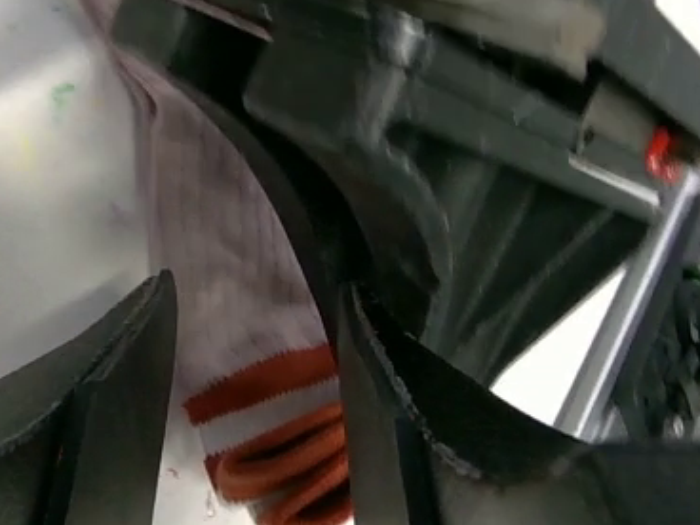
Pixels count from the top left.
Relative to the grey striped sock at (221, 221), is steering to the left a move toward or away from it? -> toward
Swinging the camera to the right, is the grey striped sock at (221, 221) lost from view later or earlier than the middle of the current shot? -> earlier
